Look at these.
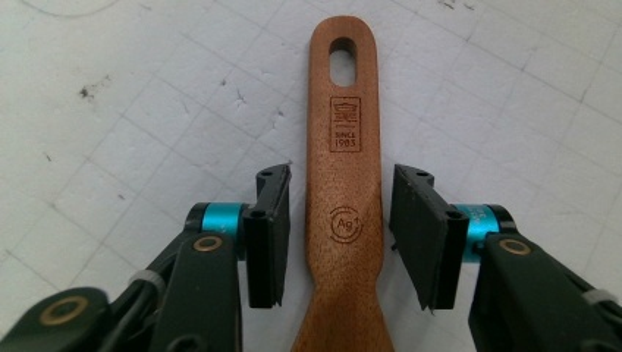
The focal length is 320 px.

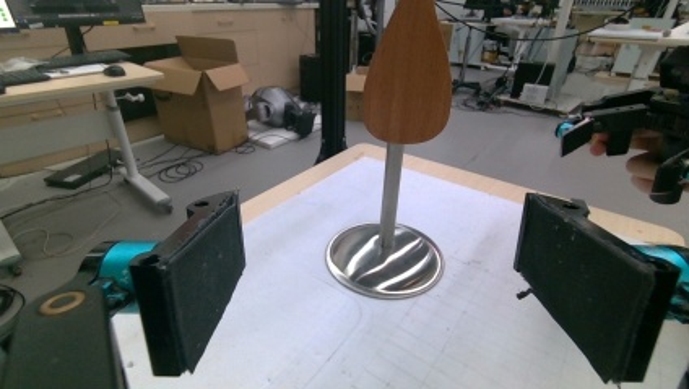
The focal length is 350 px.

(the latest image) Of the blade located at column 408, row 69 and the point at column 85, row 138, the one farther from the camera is the point at column 85, row 138.
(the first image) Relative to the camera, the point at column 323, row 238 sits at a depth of 10.1 centimetres.
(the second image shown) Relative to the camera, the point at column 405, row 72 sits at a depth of 28.3 centimetres.
